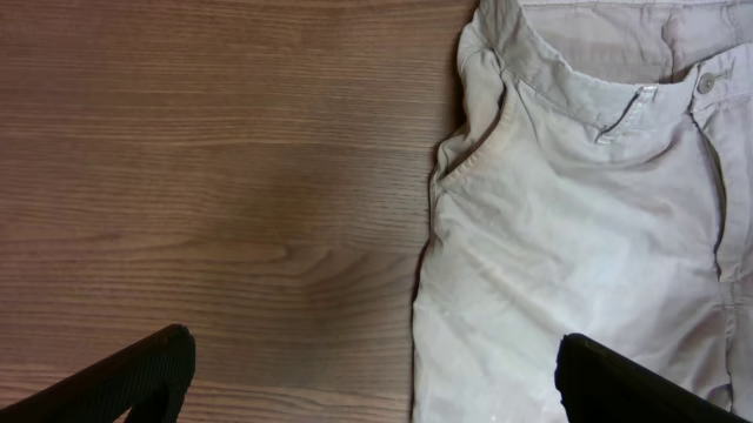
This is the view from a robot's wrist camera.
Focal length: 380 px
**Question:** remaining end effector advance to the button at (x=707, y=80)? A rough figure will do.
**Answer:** Looks like 28 centimetres.

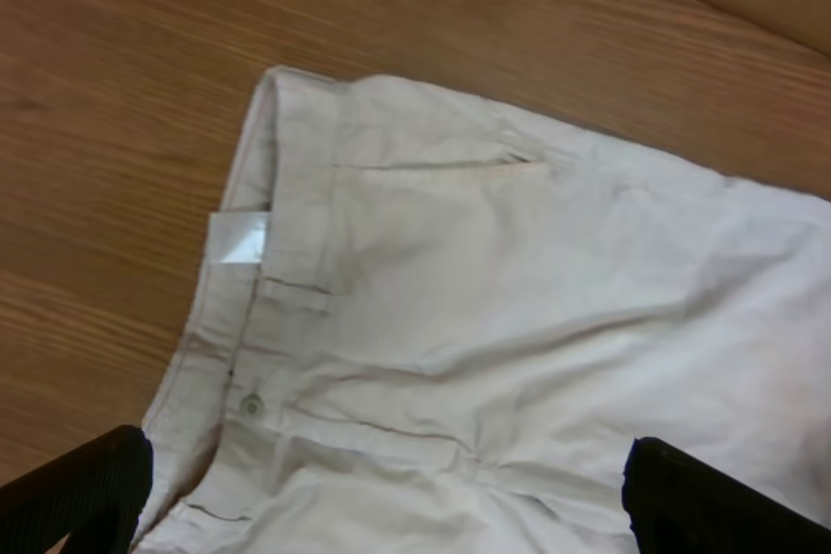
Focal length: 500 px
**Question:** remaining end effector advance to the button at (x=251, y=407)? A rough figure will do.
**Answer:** Looks like 22 centimetres.

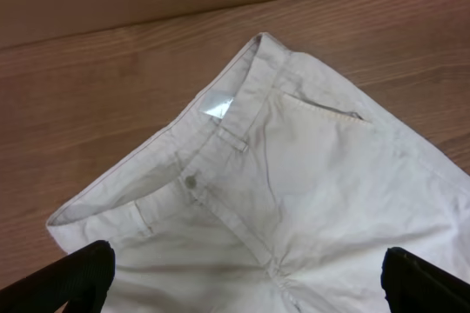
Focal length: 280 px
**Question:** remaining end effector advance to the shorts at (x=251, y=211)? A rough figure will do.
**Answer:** Looks like 26 centimetres.

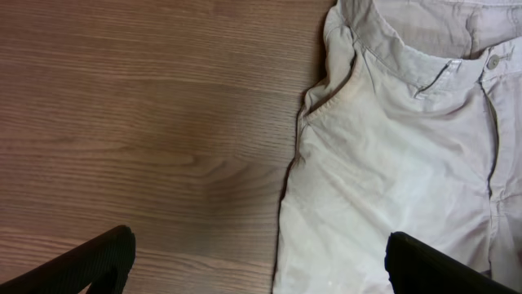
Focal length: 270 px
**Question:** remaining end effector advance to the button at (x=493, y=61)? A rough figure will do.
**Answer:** Looks like 28 centimetres.

